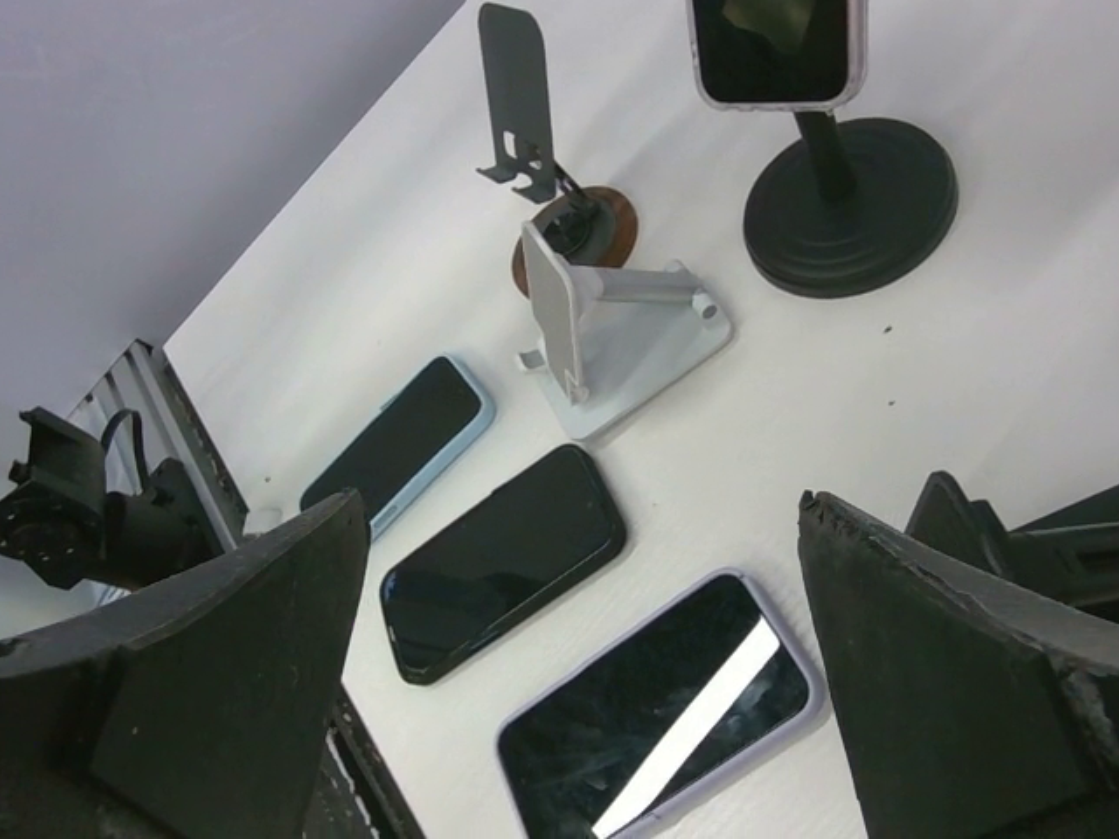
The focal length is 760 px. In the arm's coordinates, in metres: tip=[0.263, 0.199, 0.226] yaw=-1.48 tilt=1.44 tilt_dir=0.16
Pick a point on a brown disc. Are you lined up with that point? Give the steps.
Brown disc: at (626, 219)
Spot straight below the gripper: (825, 695)
Error right in the picture ≈ -0.077 m
Error up in the picture ≈ 0.301 m
Picture right, in the arm's axes = (cos(yaw), sin(yaw)) = (cos(-1.48), sin(-1.48)) = (0.091, -0.996)
Picture up, in the arm's axes = (-sin(yaw), cos(yaw)) = (0.996, 0.091)
Move = error right * picture right + error up * picture up = -0.077 * (0.091, -0.996) + 0.301 * (0.996, 0.091) = (0.293, 0.104) m
New position = tip + move = (0.263, 0.199) + (0.293, 0.104) = (0.556, 0.303) m
Distance to move = sqrt(0.293^2 + 0.104^2) = 0.311 m
Lined up (within 0.02 m)? 0.311 >= 0.02, so no
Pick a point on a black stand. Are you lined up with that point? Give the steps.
Black stand: at (852, 201)
Spot straight below the gripper: (825, 695)
Error right in the picture ≈ 0.058 m
Error up in the picture ≈ 0.242 m
Picture right, in the arm's axes = (cos(yaw), sin(yaw)) = (cos(-1.48), sin(-1.48)) = (0.091, -0.996)
Picture up, in the arm's axes = (-sin(yaw), cos(yaw)) = (0.996, 0.091)
Move = error right * picture right + error up * picture up = 0.058 * (0.091, -0.996) + 0.242 * (0.996, 0.091) = (0.246, -0.036) m
New position = tip + move = (0.263, 0.199) + (0.246, -0.036) = (0.509, 0.163) m
Distance to move = sqrt(0.246^2 + (-0.036)^2) = 0.249 m
Lined up (within 0.02 m)? 0.249 >= 0.02, so no
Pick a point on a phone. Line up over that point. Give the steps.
Phone: at (539, 533)
Spot straight below the gripper: (825, 695)
Error right in the picture ≈ -0.136 m
Error up in the picture ≈ 0.095 m
Picture right, in the arm's axes = (cos(yaw), sin(yaw)) = (cos(-1.48), sin(-1.48)) = (0.091, -0.996)
Picture up, in the arm's axes = (-sin(yaw), cos(yaw)) = (0.996, 0.091)
Move = error right * picture right + error up * picture up = -0.136 * (0.091, -0.996) + 0.095 * (0.996, 0.091) = (0.082, 0.144) m
New position = tip + move = (0.263, 0.199) + (0.082, 0.144) = (0.345, 0.343) m
Distance to move = sqrt(0.082^2 + 0.144^2) = 0.166 m
Lined up to begin with (within 0.02 m)? 0.166 >= 0.02, so no
